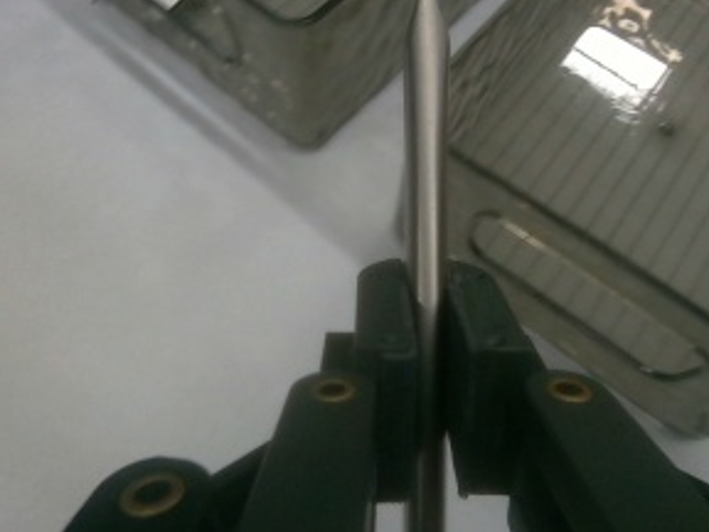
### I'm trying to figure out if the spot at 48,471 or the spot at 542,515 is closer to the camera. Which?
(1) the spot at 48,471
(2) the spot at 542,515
2

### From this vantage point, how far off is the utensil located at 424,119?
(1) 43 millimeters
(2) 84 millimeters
2

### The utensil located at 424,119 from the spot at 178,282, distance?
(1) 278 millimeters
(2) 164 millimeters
2

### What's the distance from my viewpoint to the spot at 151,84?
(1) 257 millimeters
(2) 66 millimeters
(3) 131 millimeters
1

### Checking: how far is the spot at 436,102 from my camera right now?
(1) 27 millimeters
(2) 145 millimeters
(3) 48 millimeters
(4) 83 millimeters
4

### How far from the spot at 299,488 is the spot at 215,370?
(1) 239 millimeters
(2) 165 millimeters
2

